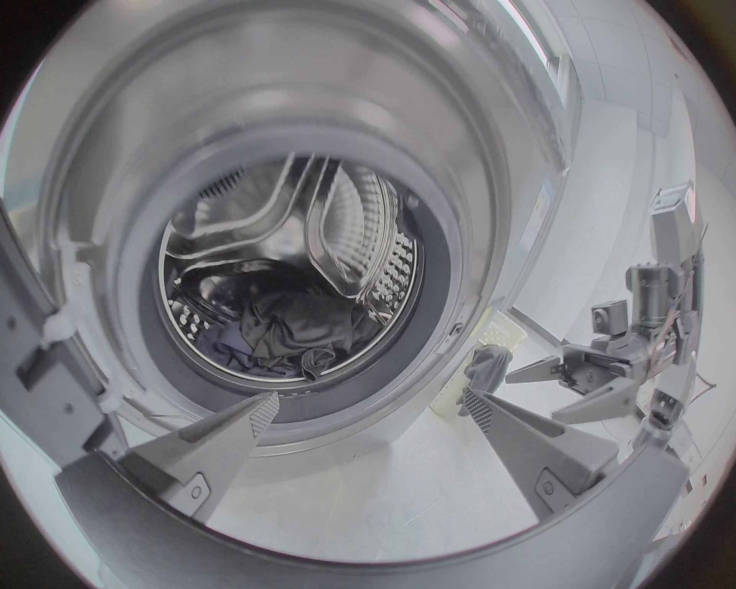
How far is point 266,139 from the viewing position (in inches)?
2.83

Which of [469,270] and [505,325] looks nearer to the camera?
[469,270]

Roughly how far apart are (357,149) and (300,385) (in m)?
0.30

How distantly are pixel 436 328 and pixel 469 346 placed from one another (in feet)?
0.42

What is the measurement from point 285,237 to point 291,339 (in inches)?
7.65

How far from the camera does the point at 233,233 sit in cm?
31.7

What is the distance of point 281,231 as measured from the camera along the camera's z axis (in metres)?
0.35

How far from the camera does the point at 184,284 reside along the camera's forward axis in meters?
0.32

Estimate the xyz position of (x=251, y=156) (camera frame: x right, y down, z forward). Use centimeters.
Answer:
(-5.5, -6.4, 7.3)

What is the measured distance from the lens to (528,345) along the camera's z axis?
4.683ft

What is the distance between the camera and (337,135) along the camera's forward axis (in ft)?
0.28

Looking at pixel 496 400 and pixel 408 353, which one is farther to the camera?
pixel 408 353

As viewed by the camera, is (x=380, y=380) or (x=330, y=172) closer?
(x=380, y=380)

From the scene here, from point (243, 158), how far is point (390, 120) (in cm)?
8.4

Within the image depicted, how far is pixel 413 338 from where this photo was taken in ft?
0.87

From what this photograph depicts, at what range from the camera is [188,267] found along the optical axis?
1.018 ft

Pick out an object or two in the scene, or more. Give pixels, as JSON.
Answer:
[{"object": "drum", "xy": [360, 223]}]

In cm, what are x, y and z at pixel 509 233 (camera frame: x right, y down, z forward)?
(16.6, -7.1, 19.7)
